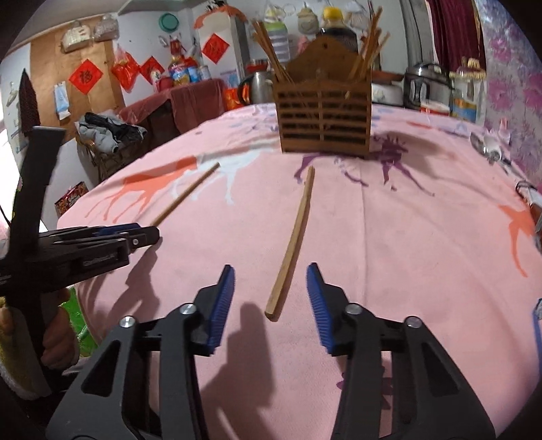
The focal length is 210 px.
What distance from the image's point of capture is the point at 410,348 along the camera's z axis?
0.158 feet

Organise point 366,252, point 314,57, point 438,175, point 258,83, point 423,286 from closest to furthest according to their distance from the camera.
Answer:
point 423,286 < point 366,252 < point 438,175 < point 314,57 < point 258,83

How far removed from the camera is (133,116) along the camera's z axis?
60.10 inches

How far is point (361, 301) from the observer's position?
115 mm

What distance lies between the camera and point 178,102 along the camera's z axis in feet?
4.747

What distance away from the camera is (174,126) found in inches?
60.35

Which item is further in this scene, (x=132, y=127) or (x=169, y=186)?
(x=132, y=127)

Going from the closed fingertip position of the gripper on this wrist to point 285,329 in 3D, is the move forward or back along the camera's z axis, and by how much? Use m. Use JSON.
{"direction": "back", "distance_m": 0.020}

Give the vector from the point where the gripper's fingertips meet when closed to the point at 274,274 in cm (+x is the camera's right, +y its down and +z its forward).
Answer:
(0.1, 0.5, 1.5)

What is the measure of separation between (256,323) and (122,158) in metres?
2.080

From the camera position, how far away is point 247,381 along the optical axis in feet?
0.279

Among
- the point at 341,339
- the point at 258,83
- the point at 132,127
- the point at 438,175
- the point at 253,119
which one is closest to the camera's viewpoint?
the point at 341,339

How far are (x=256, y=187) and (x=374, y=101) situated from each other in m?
0.794

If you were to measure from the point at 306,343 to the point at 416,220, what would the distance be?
0.147 m

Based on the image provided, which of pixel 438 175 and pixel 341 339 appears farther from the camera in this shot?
pixel 438 175

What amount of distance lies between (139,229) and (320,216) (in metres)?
0.170

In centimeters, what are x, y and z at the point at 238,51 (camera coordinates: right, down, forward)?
(-38.9, -199.1, 191.9)

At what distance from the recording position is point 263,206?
214 mm

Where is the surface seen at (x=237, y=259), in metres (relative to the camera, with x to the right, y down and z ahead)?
(-0.026, 0.033, 0.160)

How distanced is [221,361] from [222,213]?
0.487 ft

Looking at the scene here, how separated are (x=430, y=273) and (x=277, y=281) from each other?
11.5cm

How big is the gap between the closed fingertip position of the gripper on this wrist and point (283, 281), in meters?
0.014

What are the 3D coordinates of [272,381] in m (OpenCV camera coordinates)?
(0.001, 0.086, 0.084)

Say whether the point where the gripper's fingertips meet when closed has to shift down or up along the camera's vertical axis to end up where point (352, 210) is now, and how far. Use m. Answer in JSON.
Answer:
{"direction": "up", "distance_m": 0.043}

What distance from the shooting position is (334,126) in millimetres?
274

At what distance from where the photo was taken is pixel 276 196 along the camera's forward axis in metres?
0.225
